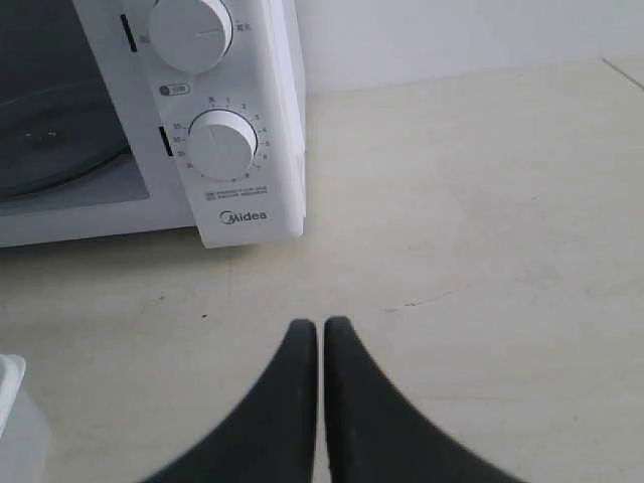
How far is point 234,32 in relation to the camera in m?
0.292

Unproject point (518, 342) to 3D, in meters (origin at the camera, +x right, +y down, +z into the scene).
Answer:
(0.124, 0.077, 0.312)

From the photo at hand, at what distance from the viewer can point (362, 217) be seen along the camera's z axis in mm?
435

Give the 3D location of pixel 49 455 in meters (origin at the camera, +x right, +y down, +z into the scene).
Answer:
(-0.157, 0.137, 0.291)

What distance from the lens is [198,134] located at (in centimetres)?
31.7

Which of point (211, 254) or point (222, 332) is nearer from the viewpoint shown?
point (222, 332)

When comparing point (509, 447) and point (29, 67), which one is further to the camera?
point (29, 67)

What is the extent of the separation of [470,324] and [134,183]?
0.298 metres

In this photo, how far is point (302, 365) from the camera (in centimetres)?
9.2

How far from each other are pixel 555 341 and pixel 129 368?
276mm

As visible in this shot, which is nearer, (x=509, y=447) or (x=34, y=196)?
(x=509, y=447)

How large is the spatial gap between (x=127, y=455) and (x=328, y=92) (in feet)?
1.633

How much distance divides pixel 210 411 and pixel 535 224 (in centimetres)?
28.1

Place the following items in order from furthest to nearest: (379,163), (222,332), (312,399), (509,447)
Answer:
(379,163) → (222,332) → (509,447) → (312,399)

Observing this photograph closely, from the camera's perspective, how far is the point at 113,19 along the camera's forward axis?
1.043 feet

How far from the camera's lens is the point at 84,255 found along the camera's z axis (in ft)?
1.451

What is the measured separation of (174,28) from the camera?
0.278 meters

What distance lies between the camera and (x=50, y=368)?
0.343 metres

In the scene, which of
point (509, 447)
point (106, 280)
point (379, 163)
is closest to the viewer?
point (509, 447)

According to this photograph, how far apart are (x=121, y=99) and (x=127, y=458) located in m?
0.233

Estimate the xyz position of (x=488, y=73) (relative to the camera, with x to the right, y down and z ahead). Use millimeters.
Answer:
(220, -191, 651)

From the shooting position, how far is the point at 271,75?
1.033 ft

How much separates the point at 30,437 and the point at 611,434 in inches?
12.98
